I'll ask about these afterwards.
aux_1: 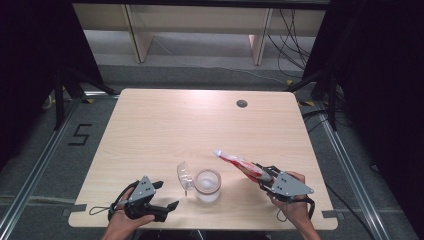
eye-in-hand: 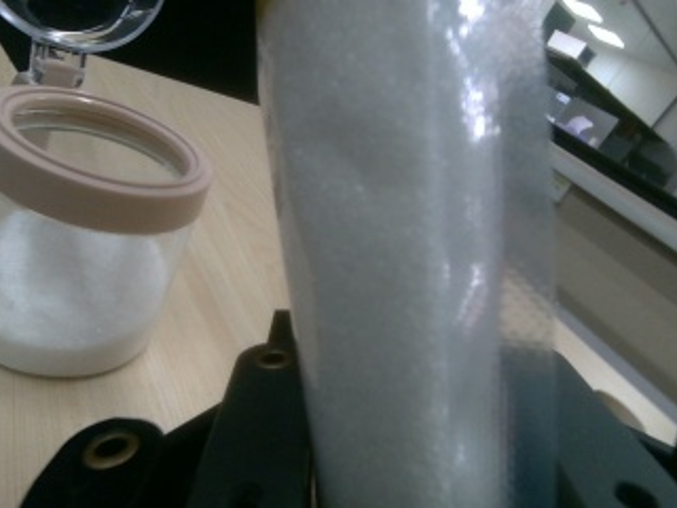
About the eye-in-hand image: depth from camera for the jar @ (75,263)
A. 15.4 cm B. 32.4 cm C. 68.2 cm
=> A
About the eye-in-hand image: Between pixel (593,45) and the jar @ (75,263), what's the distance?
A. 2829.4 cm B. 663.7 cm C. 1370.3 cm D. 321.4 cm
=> D
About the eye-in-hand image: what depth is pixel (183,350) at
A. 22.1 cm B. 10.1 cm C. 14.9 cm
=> A
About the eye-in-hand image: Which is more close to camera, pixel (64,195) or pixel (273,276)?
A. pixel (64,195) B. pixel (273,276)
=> A
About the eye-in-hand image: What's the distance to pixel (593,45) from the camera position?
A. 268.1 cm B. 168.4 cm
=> A
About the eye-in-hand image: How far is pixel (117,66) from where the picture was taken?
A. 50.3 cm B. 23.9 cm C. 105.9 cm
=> A
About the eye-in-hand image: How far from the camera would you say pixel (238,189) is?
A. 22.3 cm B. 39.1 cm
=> B
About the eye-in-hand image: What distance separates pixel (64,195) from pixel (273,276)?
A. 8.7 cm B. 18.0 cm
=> B
